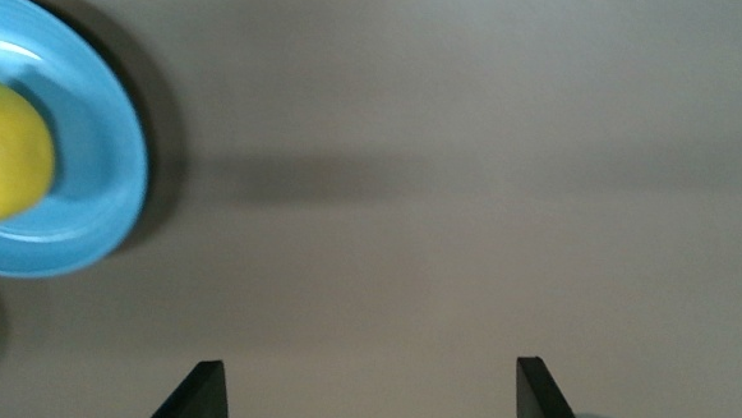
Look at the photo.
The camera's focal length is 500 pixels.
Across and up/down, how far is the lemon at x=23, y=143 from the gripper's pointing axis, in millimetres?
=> left 217 millimetres and up 69 millimetres
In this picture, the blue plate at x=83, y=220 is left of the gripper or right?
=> left
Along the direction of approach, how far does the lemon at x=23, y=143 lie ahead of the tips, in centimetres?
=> about 14.0 centimetres
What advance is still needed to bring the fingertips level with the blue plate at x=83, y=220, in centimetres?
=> about 18.7 centimetres
